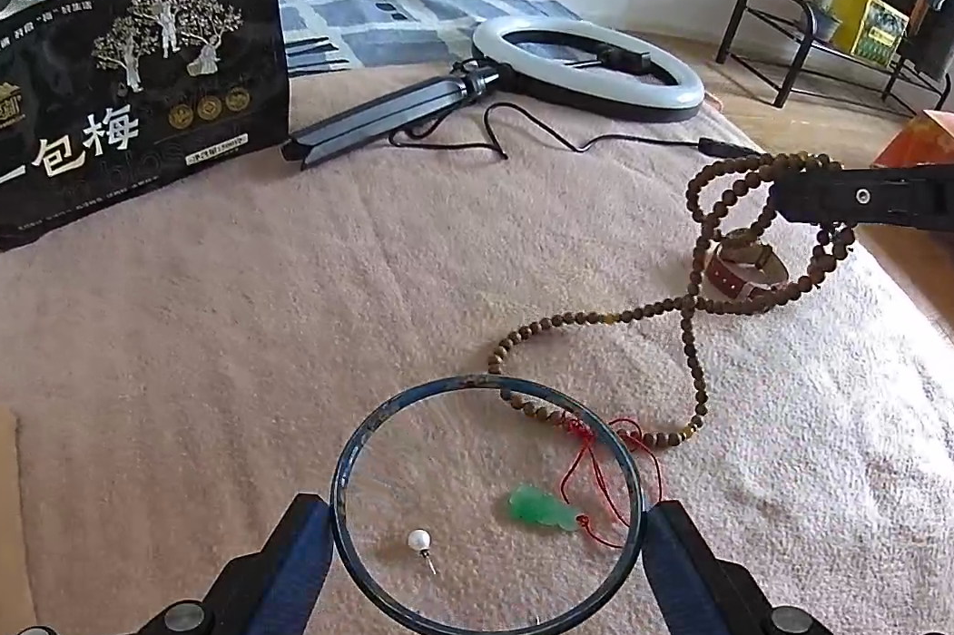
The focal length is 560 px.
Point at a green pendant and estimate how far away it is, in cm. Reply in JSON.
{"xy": [538, 506], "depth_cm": 22.8}
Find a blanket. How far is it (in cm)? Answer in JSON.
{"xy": [784, 441], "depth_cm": 27.1}
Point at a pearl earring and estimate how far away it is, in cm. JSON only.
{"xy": [419, 542], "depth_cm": 20.9}
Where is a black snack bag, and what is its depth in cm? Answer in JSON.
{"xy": [118, 100], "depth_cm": 26.8}
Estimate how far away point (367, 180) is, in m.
0.353
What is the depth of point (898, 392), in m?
0.313
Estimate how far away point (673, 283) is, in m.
0.333
